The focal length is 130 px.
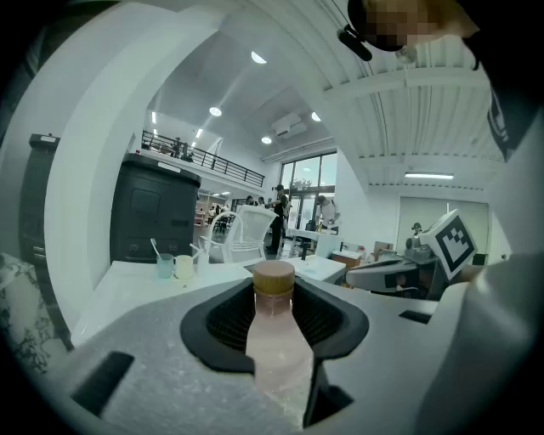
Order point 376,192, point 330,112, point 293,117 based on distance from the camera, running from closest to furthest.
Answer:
point 330,112
point 376,192
point 293,117

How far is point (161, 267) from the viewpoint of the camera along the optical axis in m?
0.428

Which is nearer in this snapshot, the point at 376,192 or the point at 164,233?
the point at 164,233

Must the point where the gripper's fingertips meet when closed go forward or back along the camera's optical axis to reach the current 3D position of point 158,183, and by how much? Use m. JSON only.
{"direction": "forward", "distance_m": 0.443}

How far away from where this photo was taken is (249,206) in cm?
88.2

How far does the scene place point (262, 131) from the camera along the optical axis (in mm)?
5441

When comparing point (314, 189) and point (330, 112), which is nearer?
point (330, 112)

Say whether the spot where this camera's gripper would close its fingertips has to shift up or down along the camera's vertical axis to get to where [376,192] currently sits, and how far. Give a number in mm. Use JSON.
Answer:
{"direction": "up", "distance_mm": 849}

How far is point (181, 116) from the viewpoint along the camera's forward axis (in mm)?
3797

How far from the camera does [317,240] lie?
1760mm

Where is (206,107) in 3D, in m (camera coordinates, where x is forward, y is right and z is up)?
(3.779, -2.532, 4.208)

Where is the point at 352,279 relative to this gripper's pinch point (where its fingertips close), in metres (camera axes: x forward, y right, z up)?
(0.050, 0.111, -0.043)

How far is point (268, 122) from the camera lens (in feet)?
15.906

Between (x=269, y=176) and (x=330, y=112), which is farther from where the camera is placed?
(x=269, y=176)

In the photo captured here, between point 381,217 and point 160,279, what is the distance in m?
5.214

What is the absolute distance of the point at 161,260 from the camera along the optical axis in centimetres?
43.9

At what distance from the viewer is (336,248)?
208.7cm

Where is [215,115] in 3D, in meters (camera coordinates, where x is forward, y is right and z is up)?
(4.165, -2.298, 4.080)

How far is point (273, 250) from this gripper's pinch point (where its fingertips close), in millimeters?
3221

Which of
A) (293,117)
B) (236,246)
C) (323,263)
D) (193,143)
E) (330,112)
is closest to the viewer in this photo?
(236,246)

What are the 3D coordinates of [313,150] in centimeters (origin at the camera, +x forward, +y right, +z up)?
(543.9, 191.4, 300.8)

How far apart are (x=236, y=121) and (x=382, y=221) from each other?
274.99 inches

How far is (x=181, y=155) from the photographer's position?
4.511m

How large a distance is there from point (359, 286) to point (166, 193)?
881mm

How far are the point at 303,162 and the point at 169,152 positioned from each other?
20.507 ft

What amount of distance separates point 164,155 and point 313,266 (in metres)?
6.114

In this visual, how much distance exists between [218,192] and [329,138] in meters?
5.702
